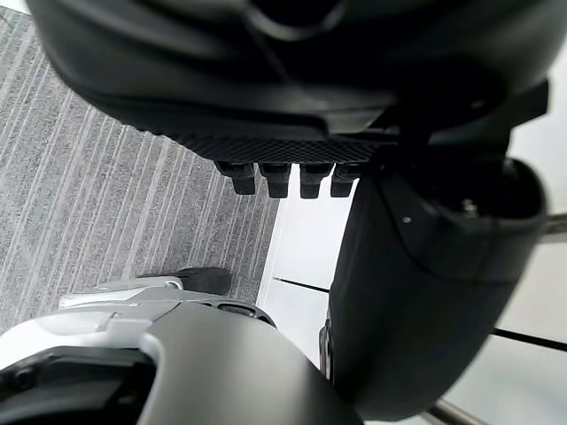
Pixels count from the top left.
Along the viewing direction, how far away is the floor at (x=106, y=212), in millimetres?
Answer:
547
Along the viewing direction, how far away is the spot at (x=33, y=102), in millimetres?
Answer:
523
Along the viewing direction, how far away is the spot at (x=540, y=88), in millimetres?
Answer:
45
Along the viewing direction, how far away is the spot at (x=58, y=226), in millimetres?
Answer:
522
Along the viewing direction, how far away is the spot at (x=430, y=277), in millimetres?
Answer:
49
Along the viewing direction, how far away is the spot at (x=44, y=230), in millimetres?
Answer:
515
